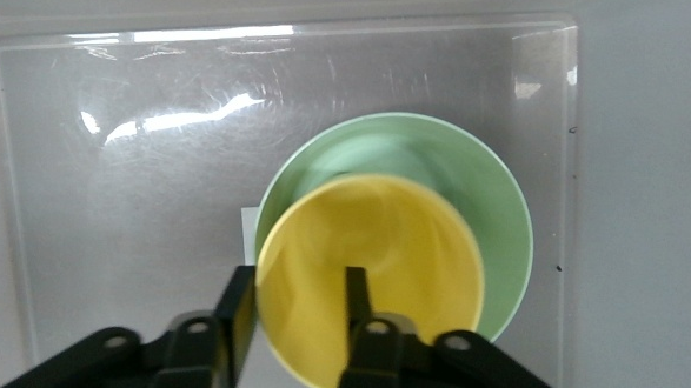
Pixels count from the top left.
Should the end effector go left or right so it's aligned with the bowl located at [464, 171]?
right
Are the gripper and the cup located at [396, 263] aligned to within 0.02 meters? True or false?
false
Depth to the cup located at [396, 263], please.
about 0.204 meters
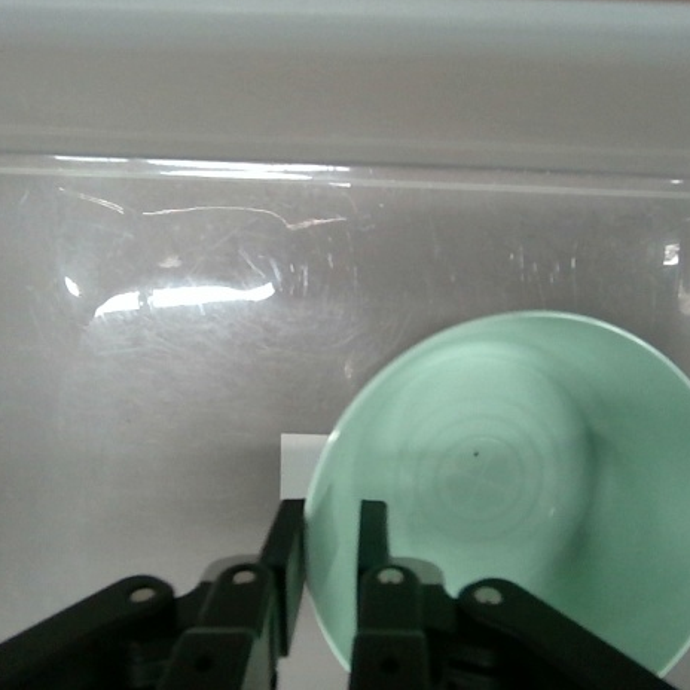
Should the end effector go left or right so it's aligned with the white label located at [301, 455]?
left
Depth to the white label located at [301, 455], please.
about 0.205 meters
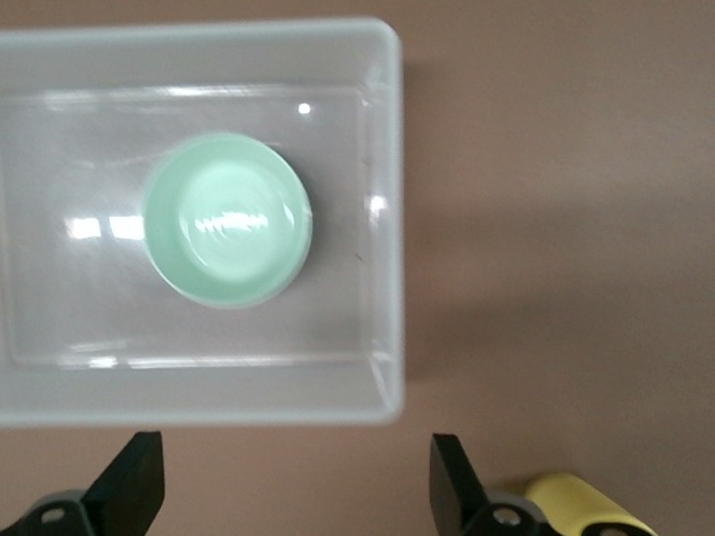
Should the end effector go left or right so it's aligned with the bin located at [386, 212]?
right
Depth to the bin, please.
about 0.335 meters
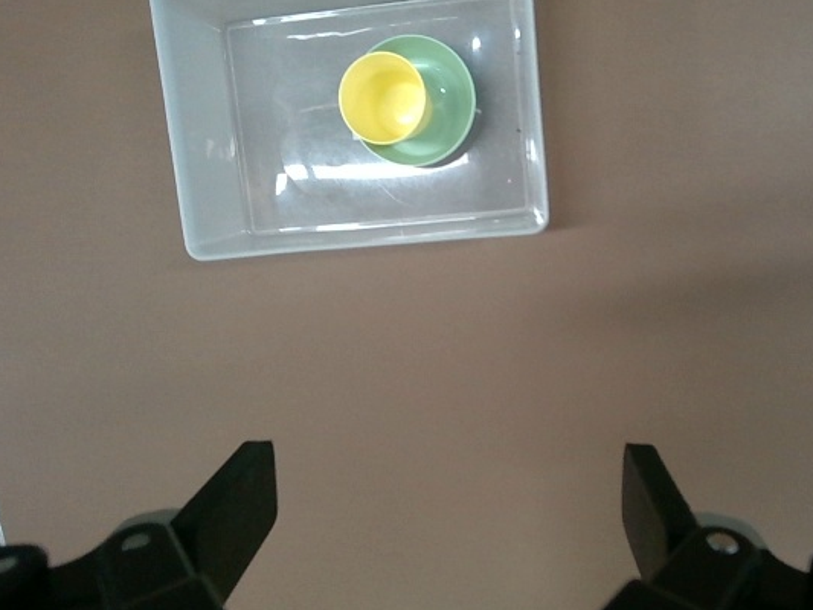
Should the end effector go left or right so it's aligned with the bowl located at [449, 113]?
left
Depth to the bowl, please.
about 0.541 meters
